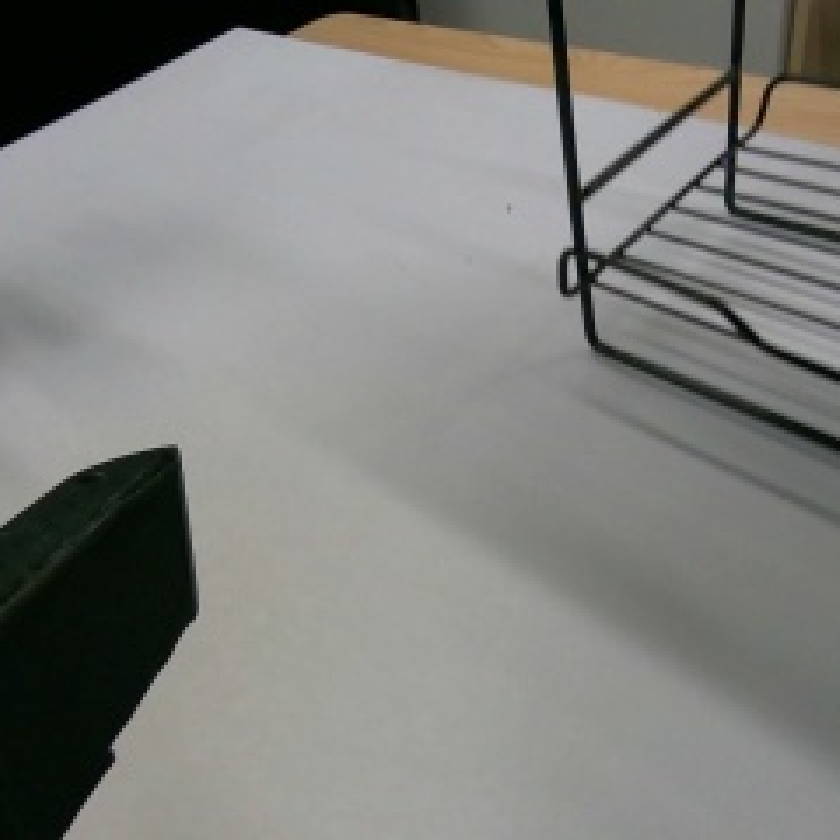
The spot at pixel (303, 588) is 0.000 meters above the table.
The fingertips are 0.111 meters off the table.
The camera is 0.198 meters above the table.
